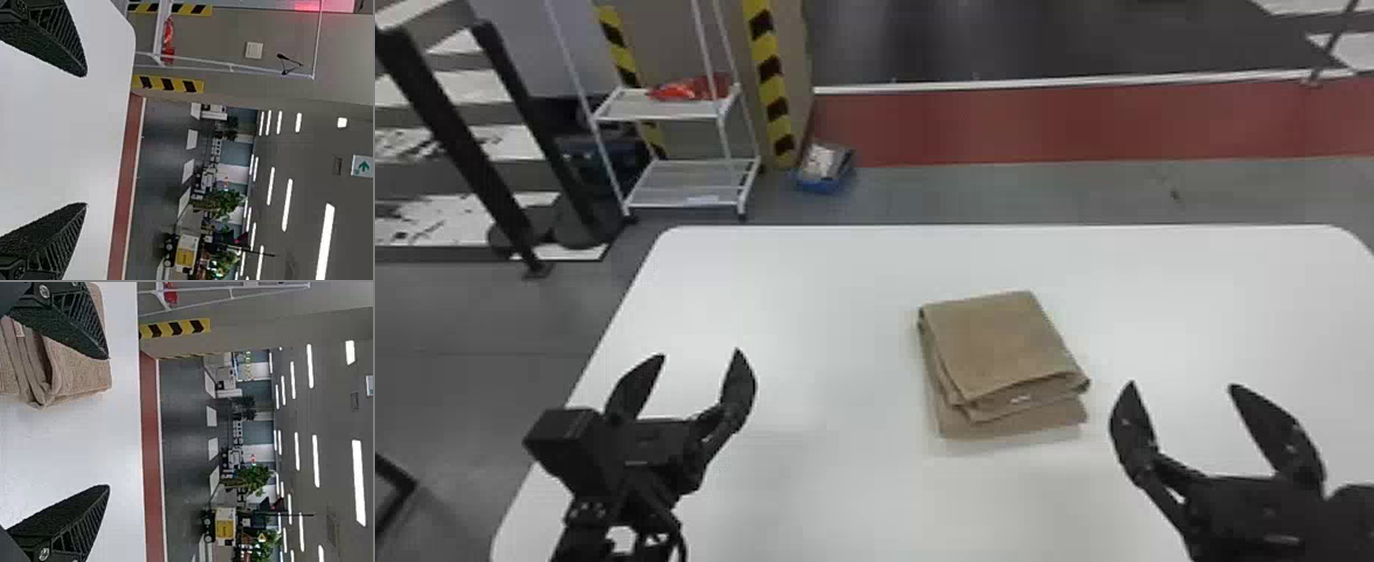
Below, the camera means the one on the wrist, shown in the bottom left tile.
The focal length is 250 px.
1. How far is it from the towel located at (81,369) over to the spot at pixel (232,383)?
It comes to 893 centimeters.
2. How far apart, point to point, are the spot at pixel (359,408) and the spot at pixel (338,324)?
Somewhere around 189 centimeters.
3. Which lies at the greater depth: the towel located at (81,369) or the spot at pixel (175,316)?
The spot at pixel (175,316), it's more distant.
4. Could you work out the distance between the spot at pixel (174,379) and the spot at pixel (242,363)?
Approximately 617 centimeters.
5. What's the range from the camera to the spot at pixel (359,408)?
Roughly 345 centimeters.
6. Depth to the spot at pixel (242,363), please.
964 centimeters.
